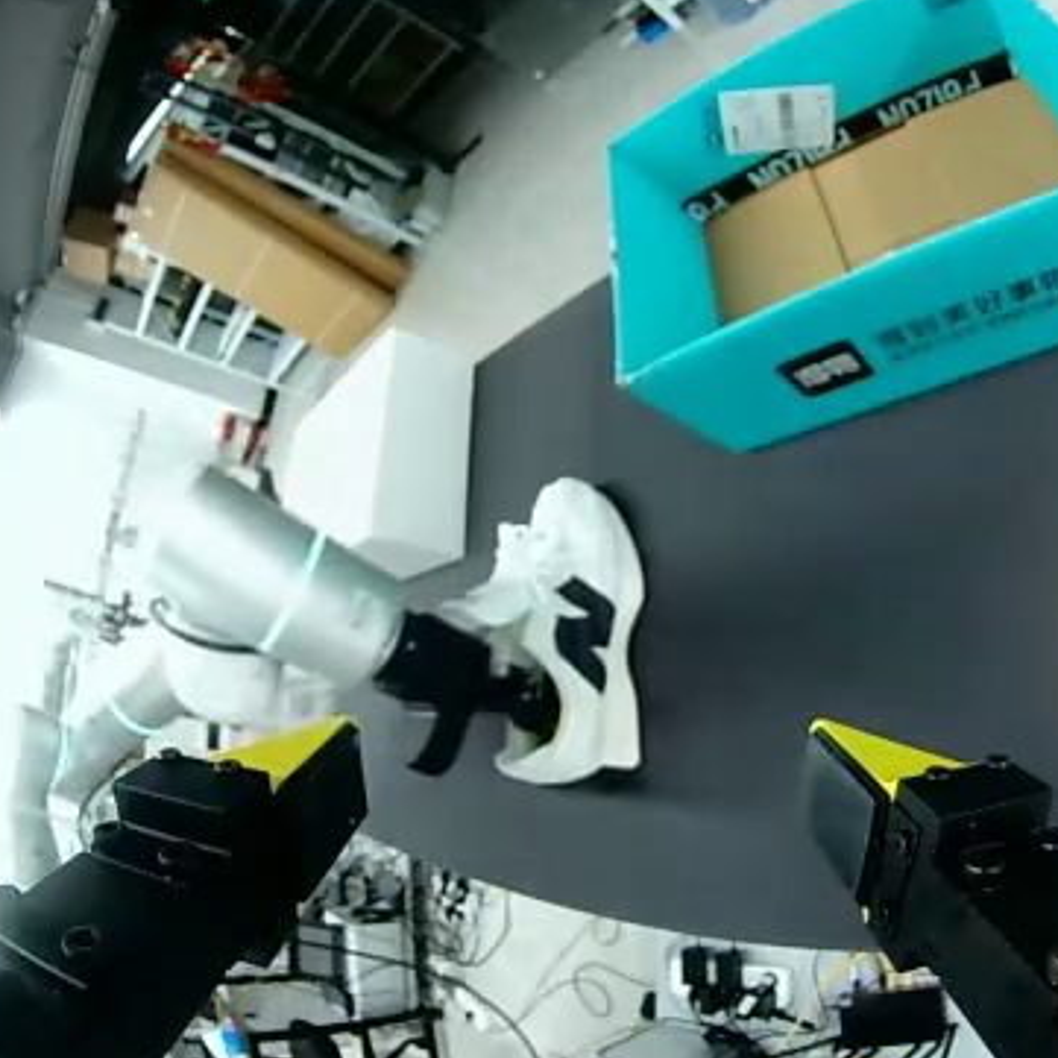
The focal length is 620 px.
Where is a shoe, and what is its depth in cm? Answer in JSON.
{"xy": [561, 596], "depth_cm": 53.1}
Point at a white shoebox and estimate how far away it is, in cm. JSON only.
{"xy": [385, 444], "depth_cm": 74.3}
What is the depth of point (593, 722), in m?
0.504
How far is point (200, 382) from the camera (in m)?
4.425
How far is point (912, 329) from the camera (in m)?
0.346
